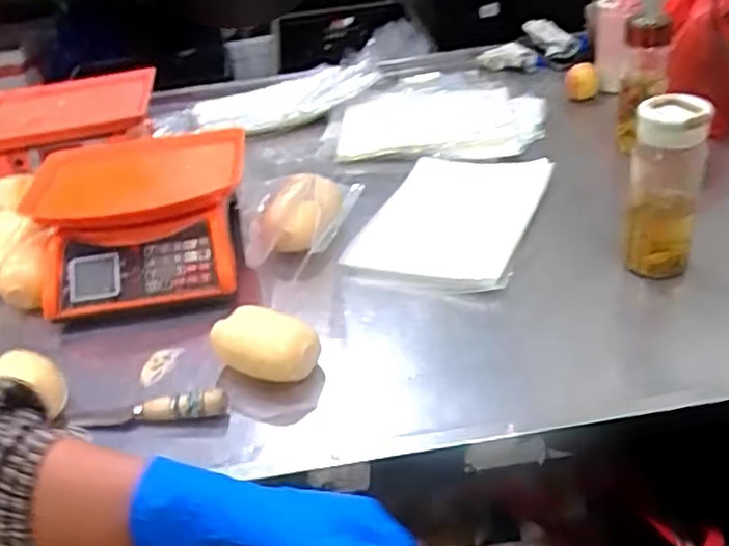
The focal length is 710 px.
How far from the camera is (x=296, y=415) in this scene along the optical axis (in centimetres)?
71.4

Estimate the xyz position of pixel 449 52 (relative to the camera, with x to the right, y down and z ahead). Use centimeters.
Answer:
(18.3, -47.8, 153.1)

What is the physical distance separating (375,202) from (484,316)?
30.1 cm

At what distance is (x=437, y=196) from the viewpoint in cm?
117.1

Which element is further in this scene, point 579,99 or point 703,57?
point 579,99

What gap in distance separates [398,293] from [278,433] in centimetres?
24.5

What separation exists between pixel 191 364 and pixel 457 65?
3.190ft

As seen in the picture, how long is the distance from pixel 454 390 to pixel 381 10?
141.9 centimetres

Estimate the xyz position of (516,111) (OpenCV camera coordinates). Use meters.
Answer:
(0.254, -0.270, 1.180)

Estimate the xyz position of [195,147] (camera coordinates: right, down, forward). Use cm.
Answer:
(-24.1, -17.9, 100.9)

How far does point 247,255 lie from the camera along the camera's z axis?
0.885 m

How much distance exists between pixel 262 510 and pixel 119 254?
58.1 centimetres

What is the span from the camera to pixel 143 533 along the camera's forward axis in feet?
1.211

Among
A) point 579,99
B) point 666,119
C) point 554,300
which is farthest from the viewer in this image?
point 579,99

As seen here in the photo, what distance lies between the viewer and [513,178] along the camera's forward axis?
1.098 meters

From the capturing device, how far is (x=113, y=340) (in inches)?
33.49

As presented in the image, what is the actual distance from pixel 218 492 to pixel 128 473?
0.165 feet

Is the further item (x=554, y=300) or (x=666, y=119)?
(x=554, y=300)

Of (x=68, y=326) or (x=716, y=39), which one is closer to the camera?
(x=68, y=326)

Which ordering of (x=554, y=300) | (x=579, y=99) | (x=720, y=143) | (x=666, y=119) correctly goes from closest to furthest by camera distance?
(x=666, y=119)
(x=554, y=300)
(x=720, y=143)
(x=579, y=99)

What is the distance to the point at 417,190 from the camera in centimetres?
117.1

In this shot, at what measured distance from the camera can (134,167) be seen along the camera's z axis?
1007mm

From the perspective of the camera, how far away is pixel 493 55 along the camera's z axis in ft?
4.712
